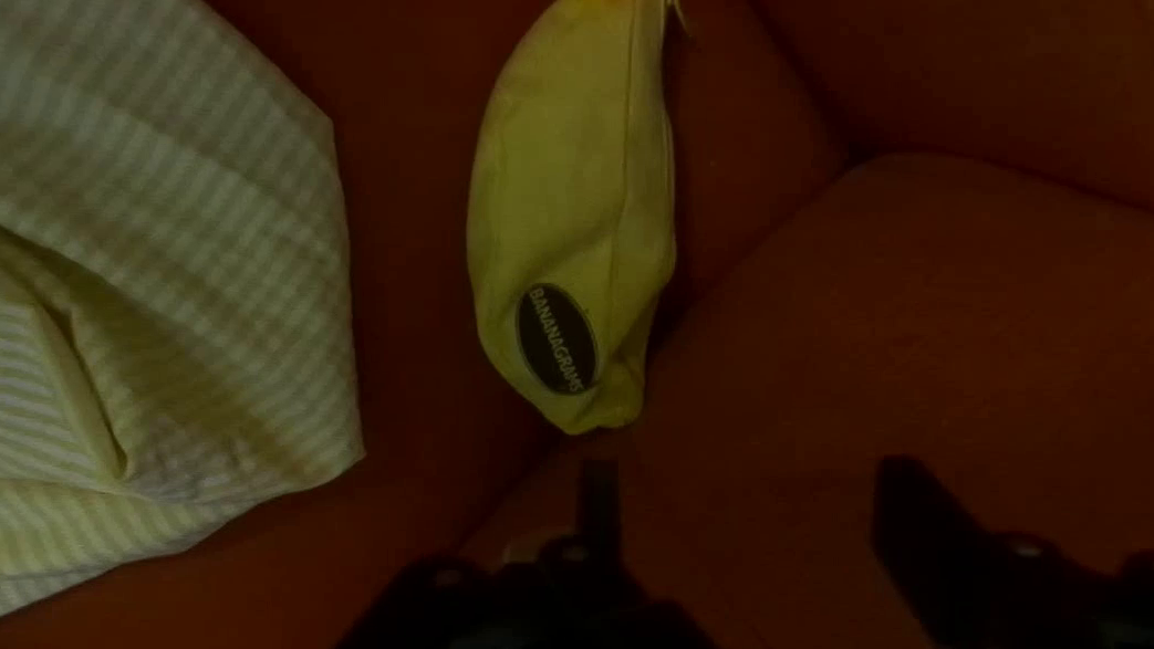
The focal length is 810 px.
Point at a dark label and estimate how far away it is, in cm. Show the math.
Position in the image: (553, 330)
Edges: (537, 284), (574, 393)
Size in pixels = sqrt((574 - 537)^2 + (393 - 284)^2) = 115 px
Real size: about 5.0 cm
Depth = focal length * real size / size in pixels = 810 * 5.0 / 115 = 35.2 cm
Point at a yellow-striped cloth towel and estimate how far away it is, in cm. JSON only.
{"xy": [126, 357], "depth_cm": 29.2}
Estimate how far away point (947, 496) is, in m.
0.142
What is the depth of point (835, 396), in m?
0.315
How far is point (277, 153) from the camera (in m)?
0.311
